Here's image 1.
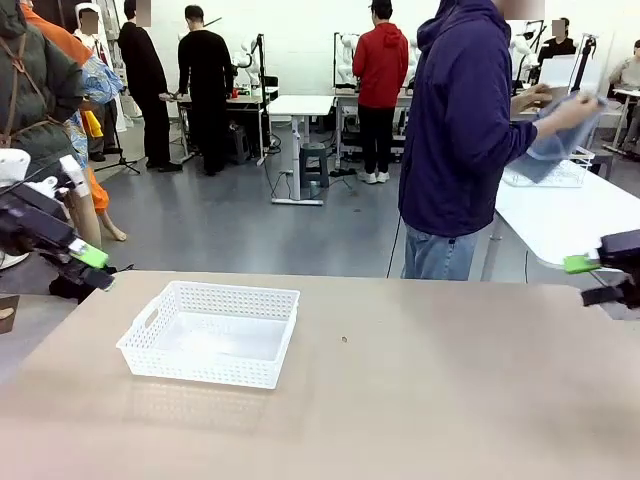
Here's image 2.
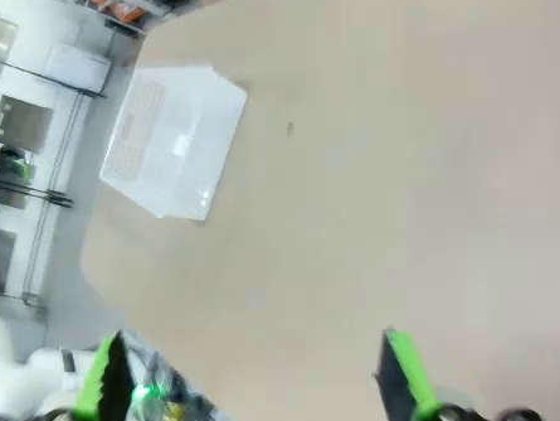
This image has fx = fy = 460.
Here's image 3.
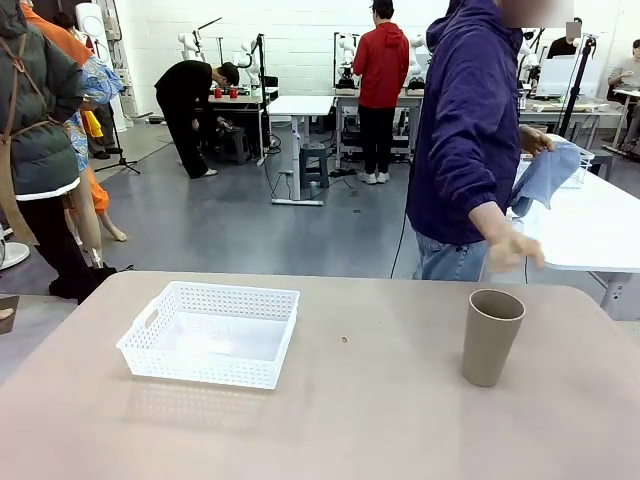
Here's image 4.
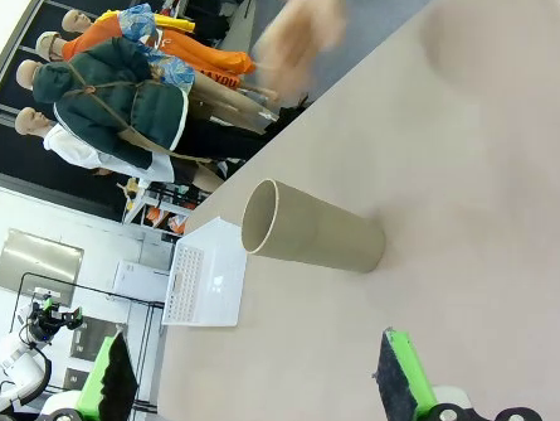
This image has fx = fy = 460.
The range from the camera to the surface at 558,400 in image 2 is 270 mm.
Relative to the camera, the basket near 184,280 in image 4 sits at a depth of 1037 mm.
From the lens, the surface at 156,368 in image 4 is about 3930 mm away.
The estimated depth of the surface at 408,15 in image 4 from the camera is 2084 mm.
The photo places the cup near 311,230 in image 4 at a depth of 484 mm.
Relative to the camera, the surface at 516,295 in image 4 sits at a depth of 363 mm.
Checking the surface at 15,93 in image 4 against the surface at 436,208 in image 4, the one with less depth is the surface at 436,208 in image 4.
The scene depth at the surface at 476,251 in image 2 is 350 mm.
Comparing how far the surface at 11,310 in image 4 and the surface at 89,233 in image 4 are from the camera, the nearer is the surface at 11,310 in image 4.
